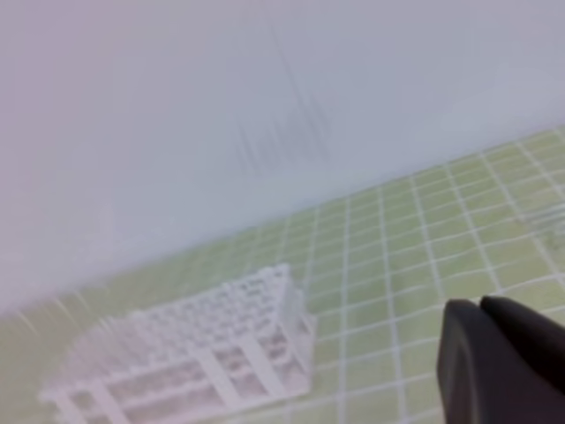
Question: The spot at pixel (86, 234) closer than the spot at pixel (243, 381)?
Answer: no

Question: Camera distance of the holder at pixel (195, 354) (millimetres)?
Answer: 453 mm

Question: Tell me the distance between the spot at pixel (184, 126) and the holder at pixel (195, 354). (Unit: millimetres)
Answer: 445 mm

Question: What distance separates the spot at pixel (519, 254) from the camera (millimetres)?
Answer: 499 mm

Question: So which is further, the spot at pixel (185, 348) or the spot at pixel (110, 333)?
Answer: the spot at pixel (110, 333)

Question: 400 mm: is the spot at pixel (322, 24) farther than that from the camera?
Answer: yes

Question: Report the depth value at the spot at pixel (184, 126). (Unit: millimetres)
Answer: 808 mm

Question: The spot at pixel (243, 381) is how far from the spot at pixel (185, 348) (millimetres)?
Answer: 57 mm

